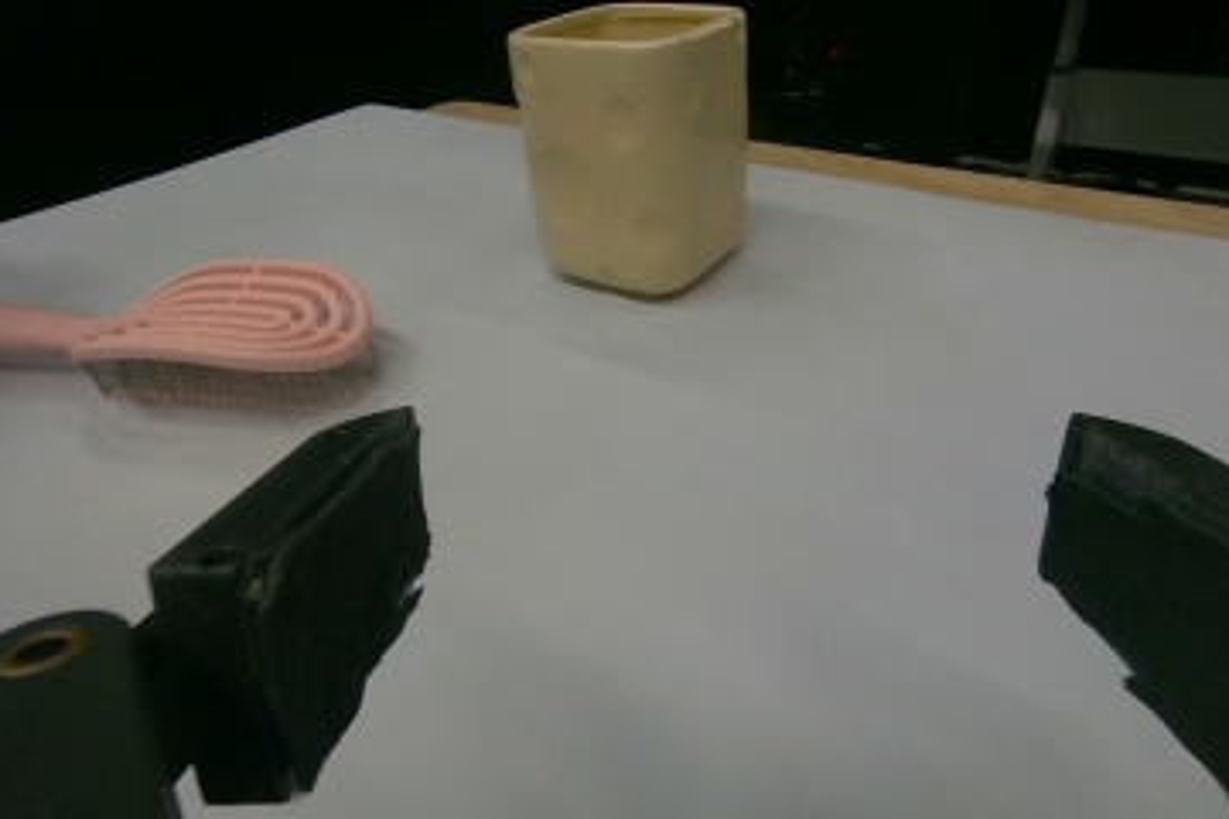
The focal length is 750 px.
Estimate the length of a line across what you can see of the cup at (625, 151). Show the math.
Actual size ≈ 9.8 cm
Edge pixels: (527, 151), (745, 151)
Size in the image = 745 - 527 = 218 px
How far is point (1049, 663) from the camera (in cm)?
18.2
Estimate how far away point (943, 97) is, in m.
1.61
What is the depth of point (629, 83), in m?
0.28
